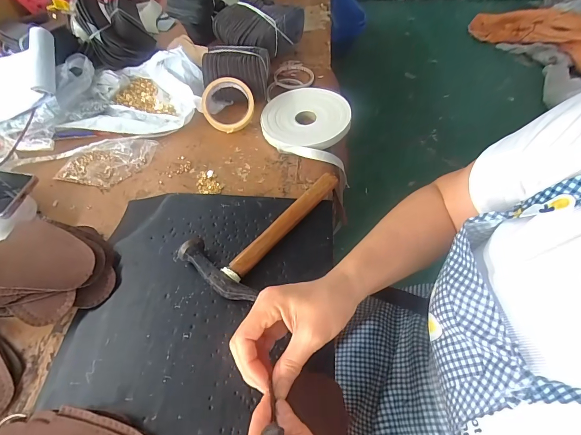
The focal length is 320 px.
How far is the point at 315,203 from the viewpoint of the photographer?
46.2 cm

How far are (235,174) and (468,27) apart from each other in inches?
96.72

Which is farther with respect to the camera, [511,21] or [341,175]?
[511,21]

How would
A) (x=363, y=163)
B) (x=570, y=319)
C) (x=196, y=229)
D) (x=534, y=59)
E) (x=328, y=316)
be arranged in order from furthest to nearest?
(x=534, y=59) → (x=363, y=163) → (x=196, y=229) → (x=328, y=316) → (x=570, y=319)

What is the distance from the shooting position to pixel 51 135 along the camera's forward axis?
0.586 metres

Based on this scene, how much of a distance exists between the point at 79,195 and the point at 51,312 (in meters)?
0.218

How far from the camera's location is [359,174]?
142.4 cm

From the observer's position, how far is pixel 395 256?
35.2cm

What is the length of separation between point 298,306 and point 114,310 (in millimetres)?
245

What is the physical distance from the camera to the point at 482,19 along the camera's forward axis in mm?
2215

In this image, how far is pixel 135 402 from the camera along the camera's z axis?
33.4 centimetres

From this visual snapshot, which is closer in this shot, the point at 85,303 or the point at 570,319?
the point at 570,319

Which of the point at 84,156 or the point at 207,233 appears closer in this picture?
the point at 207,233

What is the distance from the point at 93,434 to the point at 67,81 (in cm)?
57.2

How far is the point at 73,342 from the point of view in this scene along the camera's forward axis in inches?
14.57

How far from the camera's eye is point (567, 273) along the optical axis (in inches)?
8.63

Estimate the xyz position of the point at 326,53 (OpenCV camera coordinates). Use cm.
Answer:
(8.4, -37.7, 74.1)

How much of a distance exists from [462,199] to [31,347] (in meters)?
0.543

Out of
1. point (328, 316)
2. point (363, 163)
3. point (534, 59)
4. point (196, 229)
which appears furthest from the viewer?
point (534, 59)

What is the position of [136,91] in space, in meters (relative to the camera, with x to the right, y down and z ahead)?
(-0.321, -0.263, 0.670)

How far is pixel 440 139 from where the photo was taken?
1628 millimetres

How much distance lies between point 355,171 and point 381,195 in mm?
162

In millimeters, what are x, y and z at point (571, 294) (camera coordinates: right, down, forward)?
(187, 51, 214)
